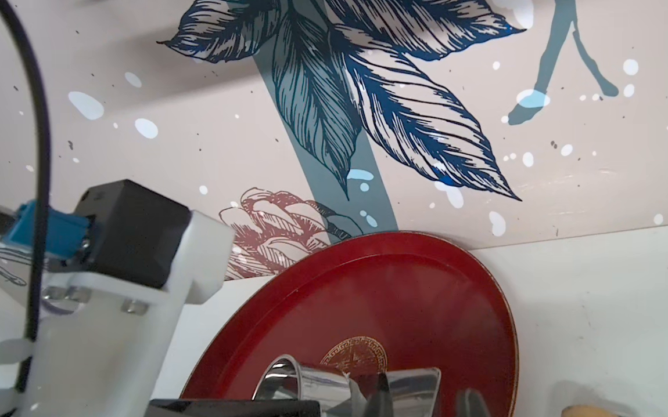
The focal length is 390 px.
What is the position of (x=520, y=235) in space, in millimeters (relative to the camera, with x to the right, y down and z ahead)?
(205, 28, 398)

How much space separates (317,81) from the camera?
15.33 inches

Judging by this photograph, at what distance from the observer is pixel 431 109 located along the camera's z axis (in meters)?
0.370

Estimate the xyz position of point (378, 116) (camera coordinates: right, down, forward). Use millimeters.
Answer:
(47, -87, 391)

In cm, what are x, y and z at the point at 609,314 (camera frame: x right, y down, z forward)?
(23.3, 8.5, 29.3)

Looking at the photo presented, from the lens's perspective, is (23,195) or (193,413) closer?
(193,413)

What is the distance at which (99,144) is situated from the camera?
1.658ft

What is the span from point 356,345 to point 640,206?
1.036 feet

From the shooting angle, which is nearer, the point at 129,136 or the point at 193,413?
the point at 193,413

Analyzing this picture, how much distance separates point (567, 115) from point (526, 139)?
0.043 m

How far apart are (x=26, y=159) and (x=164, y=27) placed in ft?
0.855

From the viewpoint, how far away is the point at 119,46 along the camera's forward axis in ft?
1.400

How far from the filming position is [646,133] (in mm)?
313

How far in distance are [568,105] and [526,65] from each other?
0.056 m

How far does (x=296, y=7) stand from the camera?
1.168ft

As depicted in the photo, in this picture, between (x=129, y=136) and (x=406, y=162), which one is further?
(x=129, y=136)

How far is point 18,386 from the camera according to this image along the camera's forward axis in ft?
0.472

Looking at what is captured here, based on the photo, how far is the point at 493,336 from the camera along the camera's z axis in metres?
0.322

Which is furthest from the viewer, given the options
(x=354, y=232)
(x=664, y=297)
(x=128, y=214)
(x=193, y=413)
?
(x=354, y=232)

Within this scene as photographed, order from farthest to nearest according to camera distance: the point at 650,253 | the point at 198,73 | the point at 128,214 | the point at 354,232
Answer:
the point at 354,232, the point at 198,73, the point at 650,253, the point at 128,214

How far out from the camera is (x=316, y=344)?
40.6cm

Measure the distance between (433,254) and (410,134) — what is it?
0.409 feet

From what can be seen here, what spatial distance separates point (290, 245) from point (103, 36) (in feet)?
0.879
